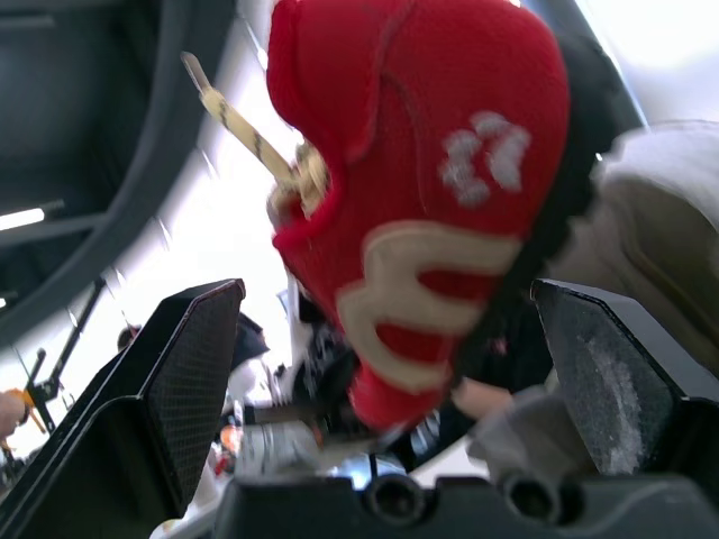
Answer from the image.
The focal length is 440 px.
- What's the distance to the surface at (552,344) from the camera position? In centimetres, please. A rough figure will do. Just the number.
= 10
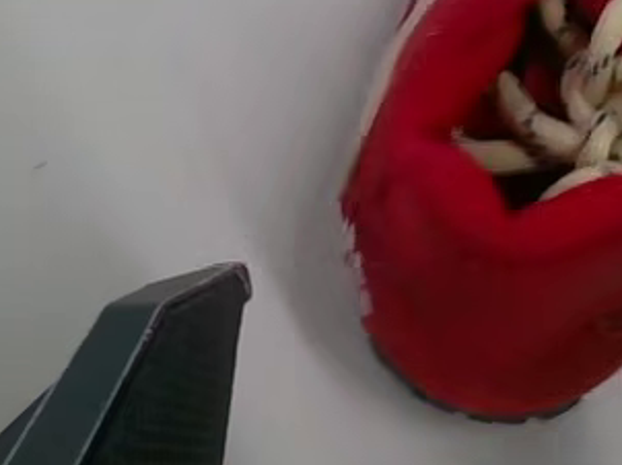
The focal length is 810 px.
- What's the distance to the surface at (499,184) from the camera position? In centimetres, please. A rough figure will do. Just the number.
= 11
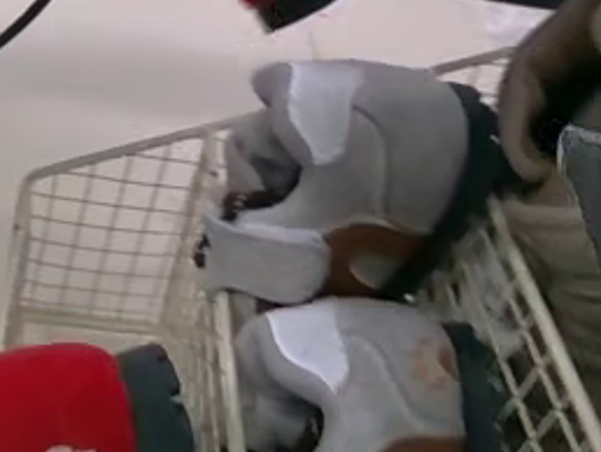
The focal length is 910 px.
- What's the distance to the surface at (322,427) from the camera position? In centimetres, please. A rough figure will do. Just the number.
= 24
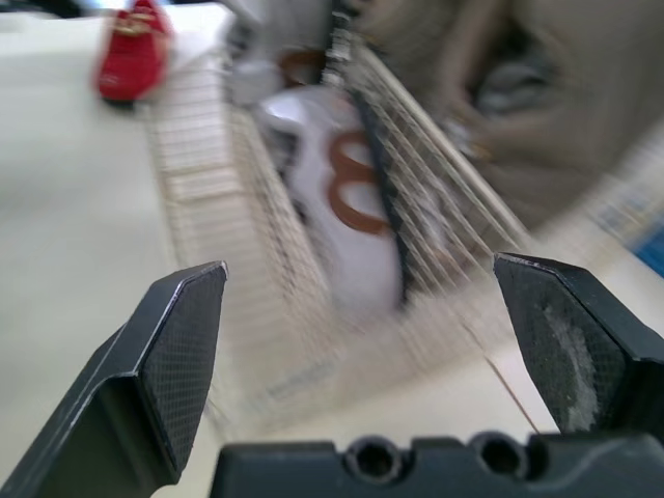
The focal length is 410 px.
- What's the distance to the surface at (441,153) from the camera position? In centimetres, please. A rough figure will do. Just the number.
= 19
